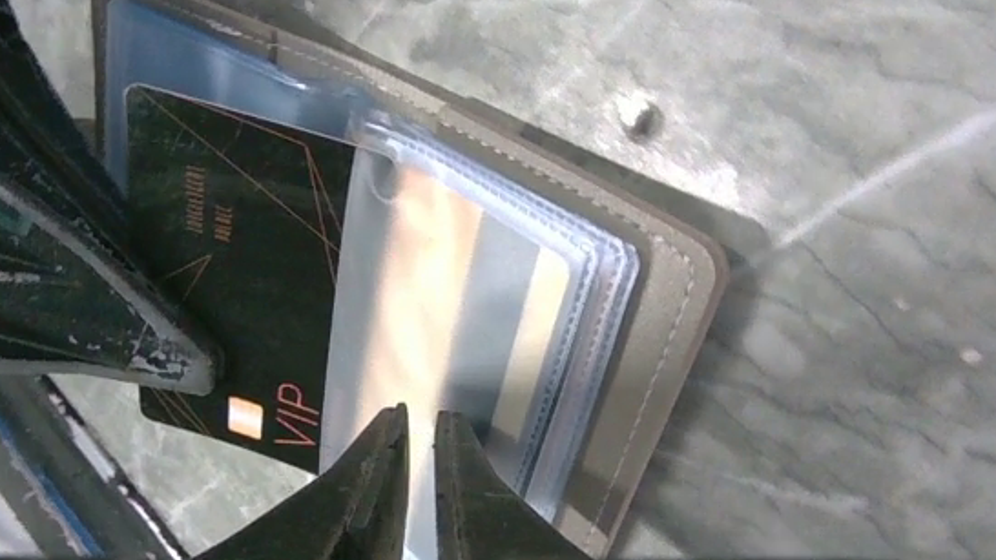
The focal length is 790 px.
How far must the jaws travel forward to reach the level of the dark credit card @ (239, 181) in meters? Roughly 0.039 m.
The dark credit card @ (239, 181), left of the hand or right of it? Left.
